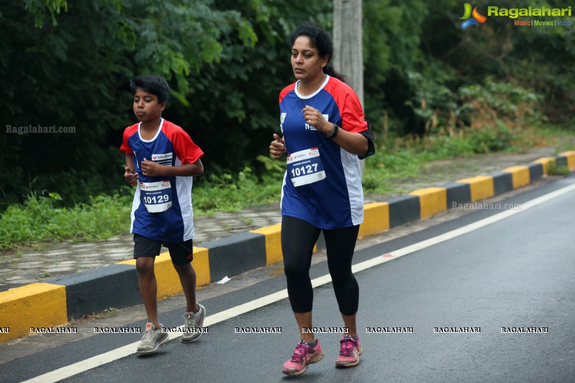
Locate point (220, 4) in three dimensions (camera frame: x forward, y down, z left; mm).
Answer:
(22743, -3042, 1095)

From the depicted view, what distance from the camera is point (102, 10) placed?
1780 cm

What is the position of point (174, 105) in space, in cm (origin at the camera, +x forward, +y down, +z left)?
(2430, -150, 196)

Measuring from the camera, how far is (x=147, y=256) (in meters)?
7.64

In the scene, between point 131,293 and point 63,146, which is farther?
point 63,146

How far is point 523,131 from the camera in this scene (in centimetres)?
3023

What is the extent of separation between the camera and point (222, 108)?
2502 centimetres

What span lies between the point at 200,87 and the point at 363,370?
15.4m

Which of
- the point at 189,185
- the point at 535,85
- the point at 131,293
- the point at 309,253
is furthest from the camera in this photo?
the point at 535,85

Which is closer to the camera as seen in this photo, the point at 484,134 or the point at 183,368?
the point at 183,368

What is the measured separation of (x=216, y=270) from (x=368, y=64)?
57.8 ft

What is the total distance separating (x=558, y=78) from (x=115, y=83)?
1840 cm

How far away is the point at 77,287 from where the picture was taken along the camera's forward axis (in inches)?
350

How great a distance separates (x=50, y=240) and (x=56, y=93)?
8913 mm

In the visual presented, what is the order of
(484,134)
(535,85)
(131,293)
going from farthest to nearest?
(535,85), (484,134), (131,293)

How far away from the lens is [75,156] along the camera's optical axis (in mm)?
23327

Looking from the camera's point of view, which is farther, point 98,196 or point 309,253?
point 98,196

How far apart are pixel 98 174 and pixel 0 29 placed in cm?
614

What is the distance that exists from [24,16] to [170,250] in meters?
9.81

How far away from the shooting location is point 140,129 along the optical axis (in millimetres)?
7861

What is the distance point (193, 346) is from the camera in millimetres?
7718

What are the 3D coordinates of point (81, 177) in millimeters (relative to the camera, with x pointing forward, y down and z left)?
(22668, -221, 3335)

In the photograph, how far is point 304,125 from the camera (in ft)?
21.7
